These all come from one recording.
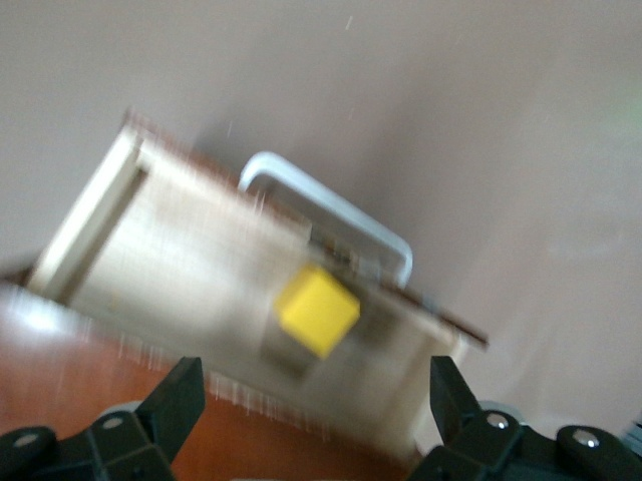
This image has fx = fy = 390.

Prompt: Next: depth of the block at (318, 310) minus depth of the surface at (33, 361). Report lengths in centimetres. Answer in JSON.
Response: {"estimate_cm": 10.4}

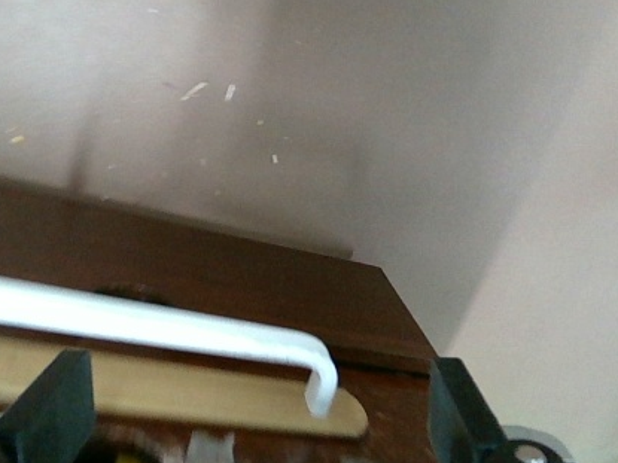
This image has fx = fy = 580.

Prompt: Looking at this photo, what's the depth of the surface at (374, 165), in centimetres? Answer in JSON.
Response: {"estimate_cm": 37.6}

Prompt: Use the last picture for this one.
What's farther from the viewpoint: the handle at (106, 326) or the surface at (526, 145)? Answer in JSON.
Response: {"estimate": "surface at (526, 145)"}

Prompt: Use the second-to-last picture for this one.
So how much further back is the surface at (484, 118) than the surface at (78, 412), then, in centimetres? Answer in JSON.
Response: {"estimate_cm": 28.9}

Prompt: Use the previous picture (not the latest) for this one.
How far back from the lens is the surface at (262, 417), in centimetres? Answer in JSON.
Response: {"estimate_cm": 26.1}

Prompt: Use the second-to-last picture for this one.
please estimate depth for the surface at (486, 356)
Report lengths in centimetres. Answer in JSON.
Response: {"estimate_cm": 56.0}

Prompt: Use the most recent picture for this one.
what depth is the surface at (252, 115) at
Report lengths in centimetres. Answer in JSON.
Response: {"estimate_cm": 34.3}

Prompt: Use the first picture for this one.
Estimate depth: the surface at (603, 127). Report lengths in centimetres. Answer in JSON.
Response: {"estimate_cm": 57.3}

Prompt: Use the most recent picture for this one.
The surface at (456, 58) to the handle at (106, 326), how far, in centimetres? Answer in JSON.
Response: {"estimate_cm": 26.5}

